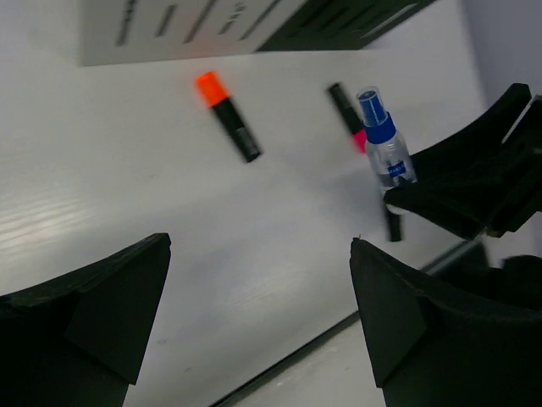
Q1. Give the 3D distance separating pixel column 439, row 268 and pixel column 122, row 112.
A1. approx 511 mm

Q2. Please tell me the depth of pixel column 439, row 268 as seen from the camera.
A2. 539 mm.

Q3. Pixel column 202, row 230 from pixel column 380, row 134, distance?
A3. It's about 198 mm.

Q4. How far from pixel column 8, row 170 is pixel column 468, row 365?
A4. Just about 332 mm.

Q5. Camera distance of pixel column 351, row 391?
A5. It's about 428 mm away.

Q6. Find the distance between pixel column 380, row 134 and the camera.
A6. 261 mm from the camera.

